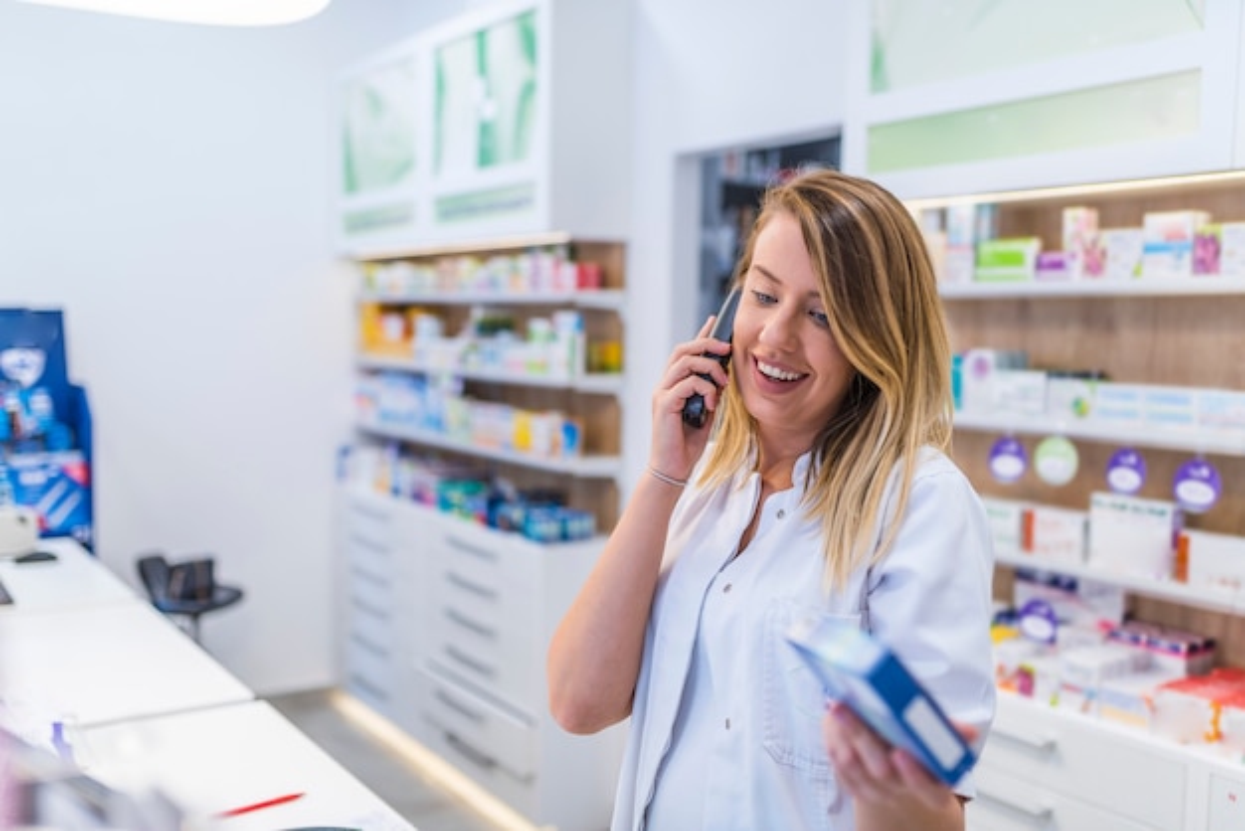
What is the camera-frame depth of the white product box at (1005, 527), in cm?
280.5
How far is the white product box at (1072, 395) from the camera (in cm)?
267.2
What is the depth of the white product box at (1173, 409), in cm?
248.0
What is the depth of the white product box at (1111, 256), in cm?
256.7
